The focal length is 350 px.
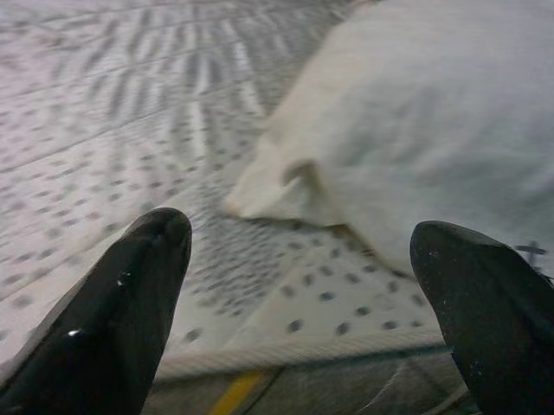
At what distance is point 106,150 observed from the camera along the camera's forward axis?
289 millimetres

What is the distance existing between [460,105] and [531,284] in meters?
0.16

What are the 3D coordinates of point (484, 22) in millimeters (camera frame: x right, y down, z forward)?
(117, -107, 205)

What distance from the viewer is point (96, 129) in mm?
309

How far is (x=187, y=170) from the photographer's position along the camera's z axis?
0.928 ft

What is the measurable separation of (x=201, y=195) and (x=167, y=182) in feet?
0.10

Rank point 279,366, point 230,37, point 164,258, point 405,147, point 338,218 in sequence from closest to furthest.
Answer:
point 164,258 → point 279,366 → point 405,147 → point 338,218 → point 230,37

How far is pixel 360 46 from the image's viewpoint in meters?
0.22

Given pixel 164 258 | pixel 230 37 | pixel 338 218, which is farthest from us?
pixel 230 37

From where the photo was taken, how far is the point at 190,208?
252 millimetres

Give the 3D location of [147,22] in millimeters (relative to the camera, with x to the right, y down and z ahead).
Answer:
(-205, -281, 537)

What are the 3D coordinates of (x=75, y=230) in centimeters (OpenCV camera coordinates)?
(-13.1, 1.5, 22.4)

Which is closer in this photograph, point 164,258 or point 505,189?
point 164,258

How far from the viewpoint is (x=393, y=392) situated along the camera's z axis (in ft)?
0.66

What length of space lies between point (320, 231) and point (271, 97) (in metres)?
0.22

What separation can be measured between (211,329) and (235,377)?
0.088 feet

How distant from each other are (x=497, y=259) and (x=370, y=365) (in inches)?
5.68

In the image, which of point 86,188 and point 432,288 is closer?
point 432,288

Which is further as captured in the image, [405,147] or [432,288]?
[405,147]

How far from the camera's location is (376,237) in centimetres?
23.5

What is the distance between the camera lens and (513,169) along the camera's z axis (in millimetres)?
193

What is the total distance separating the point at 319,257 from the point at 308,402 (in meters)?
0.09

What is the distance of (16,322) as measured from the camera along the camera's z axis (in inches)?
6.95
